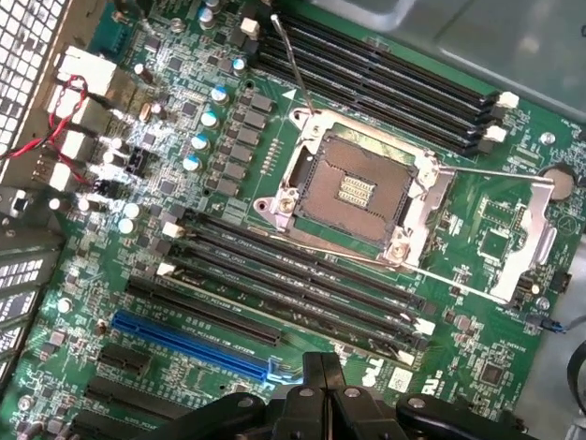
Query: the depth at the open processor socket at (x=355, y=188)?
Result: Approximately 8.6 inches
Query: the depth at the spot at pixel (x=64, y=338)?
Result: Approximately 8.1 inches
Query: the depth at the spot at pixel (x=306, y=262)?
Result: Approximately 8.3 inches
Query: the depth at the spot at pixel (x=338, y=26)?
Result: Approximately 8.5 inches
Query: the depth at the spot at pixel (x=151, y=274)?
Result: Approximately 8.2 inches
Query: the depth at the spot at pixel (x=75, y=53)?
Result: Approximately 7.0 inches
